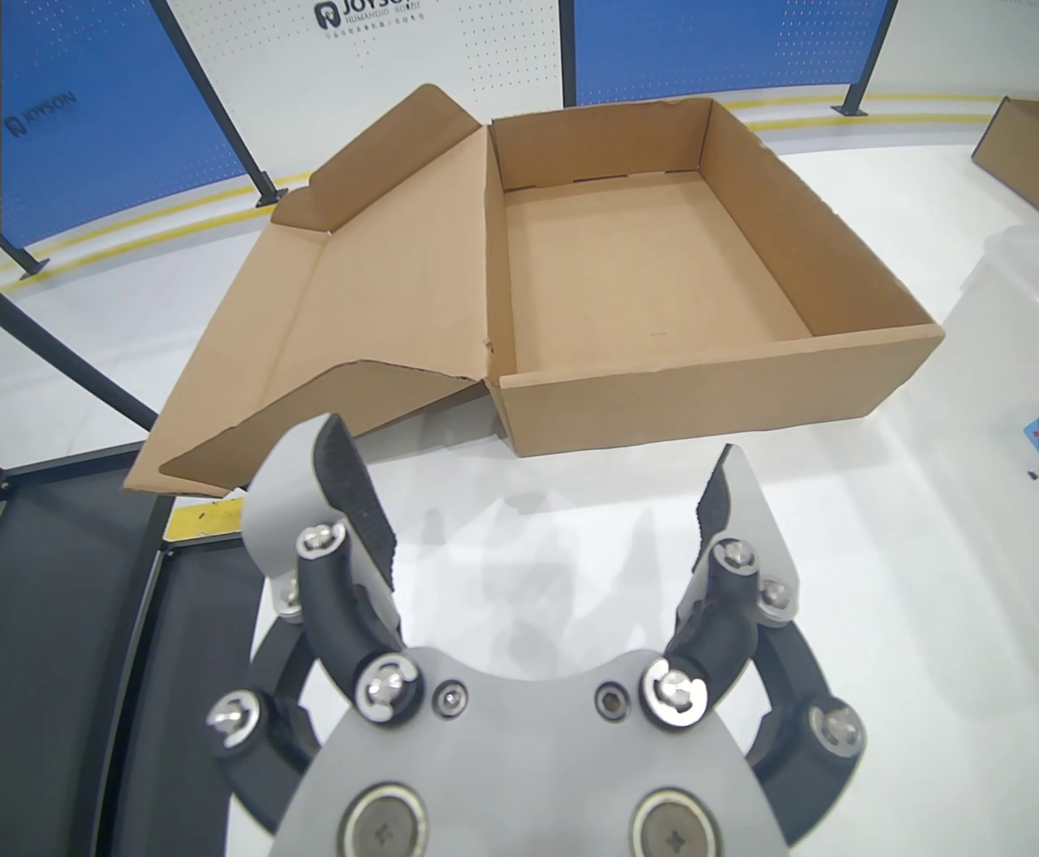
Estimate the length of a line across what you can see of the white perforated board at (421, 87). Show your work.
Actual size ≈ 129.3 cm
Endpoints: (214, 87), (561, 87)
Size in pixels = 561 - 214 = 347 px
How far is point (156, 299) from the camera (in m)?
1.222
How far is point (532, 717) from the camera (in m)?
0.059
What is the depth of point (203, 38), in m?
1.138
